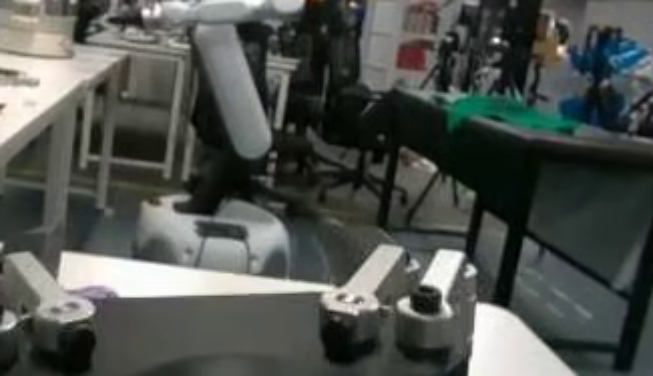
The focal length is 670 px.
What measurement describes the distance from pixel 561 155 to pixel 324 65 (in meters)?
2.117

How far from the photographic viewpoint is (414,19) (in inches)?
207.69

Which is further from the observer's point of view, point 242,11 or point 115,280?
point 242,11

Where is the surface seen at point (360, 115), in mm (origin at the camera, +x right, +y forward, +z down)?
(167, 3595, -387)

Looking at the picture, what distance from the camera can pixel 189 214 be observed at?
245.4 centimetres

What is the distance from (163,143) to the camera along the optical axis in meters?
4.331

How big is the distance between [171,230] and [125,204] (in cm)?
102.7

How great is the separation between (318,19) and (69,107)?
2700mm

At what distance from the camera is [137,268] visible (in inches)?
23.42

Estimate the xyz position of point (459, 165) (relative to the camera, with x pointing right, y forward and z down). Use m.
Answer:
(0.473, 2.573, -0.087)

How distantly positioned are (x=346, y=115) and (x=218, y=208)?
5.156ft

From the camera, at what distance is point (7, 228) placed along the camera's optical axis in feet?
8.603

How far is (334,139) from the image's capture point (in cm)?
395.6

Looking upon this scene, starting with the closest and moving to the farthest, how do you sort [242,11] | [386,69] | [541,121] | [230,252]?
[242,11]
[230,252]
[541,121]
[386,69]

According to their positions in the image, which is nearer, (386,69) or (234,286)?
(234,286)

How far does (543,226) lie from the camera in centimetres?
268.8

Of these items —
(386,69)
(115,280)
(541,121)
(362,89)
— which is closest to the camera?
(115,280)

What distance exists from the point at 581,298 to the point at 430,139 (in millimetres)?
974

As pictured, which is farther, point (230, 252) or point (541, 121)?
point (541, 121)

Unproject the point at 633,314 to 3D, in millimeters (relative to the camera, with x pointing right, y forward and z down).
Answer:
(987, 2426, 407)

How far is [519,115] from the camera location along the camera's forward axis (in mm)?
2630

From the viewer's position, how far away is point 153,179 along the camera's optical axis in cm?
368.8

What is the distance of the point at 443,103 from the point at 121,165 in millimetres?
1985
